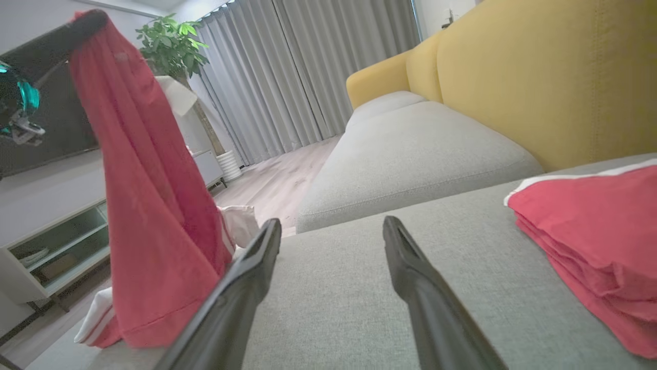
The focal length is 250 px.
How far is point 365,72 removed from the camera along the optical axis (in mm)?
2545

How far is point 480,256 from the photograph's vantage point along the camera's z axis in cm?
24.1

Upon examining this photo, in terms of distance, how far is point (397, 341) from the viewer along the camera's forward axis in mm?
193

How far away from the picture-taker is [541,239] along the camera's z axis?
221 millimetres

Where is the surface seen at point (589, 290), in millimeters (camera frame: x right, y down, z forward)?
(182, 59, 169)

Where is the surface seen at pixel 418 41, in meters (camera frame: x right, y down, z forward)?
(1.066, -1.950, 2.968)

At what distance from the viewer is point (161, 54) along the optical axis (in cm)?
264.6

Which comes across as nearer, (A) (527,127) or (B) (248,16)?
(A) (527,127)

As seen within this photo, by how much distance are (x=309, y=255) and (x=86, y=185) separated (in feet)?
8.285

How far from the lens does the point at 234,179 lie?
3.308 meters

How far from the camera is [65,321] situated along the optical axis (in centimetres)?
134.4

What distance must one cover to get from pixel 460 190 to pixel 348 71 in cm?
320.3

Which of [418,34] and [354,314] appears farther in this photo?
[418,34]

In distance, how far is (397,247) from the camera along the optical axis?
0.086m

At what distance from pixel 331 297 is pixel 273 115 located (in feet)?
12.179

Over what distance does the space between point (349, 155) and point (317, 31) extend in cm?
302.1

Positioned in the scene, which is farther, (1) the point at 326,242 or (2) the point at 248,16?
(2) the point at 248,16

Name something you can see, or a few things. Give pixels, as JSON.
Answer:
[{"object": "garment", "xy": [148, 205]}, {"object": "wooden floor", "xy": [277, 180]}]
